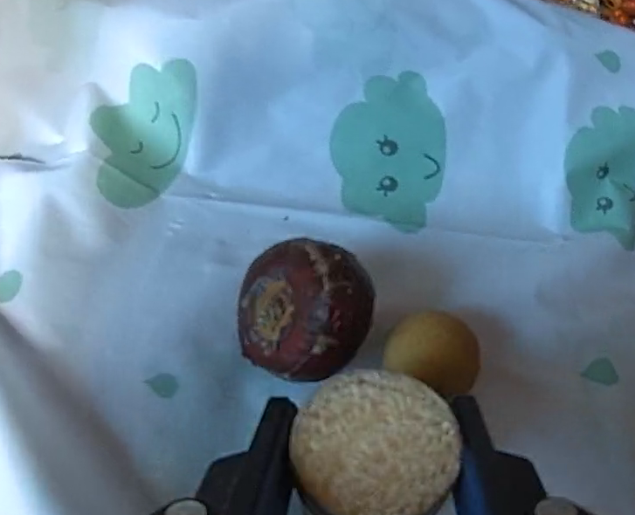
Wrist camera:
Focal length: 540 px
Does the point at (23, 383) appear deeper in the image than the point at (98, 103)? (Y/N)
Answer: N
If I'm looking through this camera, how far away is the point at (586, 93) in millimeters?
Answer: around 195 millimeters
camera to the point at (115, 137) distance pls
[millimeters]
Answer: around 193 millimeters
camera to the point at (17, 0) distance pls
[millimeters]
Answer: around 192 millimeters
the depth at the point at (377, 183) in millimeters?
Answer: around 199 millimeters
